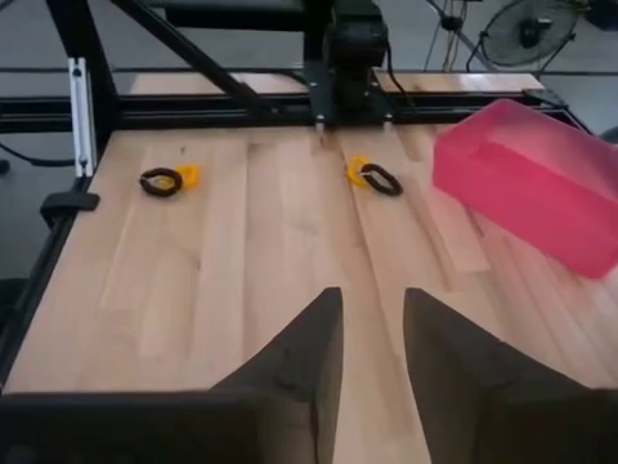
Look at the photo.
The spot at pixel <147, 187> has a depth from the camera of 52.9 cm.
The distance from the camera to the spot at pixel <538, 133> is 58.7 cm.
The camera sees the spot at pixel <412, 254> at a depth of 46.8 cm.
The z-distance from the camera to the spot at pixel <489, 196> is 49.1 cm.
